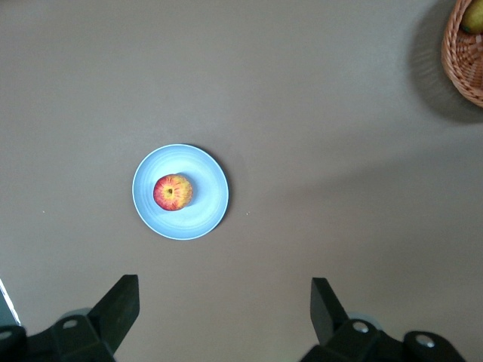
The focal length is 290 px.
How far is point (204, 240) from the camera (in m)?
0.634
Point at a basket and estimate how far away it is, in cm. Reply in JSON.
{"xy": [462, 50], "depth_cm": 50.6}
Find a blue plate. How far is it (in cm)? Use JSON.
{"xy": [190, 222], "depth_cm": 61.9}
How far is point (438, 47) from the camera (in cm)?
54.1
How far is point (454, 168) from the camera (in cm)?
57.5
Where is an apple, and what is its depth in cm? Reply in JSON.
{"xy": [173, 188], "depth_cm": 55.6}
